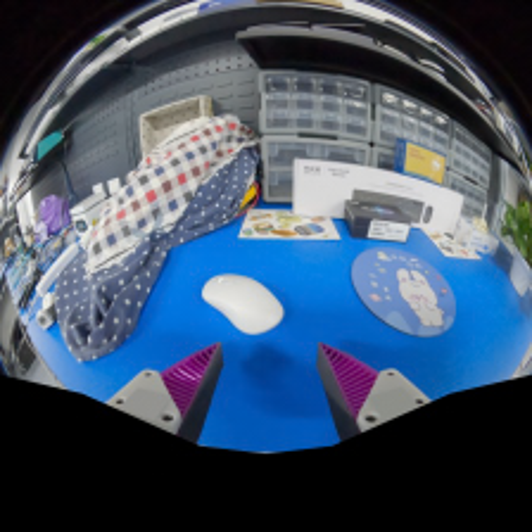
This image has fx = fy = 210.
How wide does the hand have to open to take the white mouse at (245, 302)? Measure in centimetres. 6.0 centimetres
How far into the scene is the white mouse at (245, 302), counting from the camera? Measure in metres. 0.247 metres
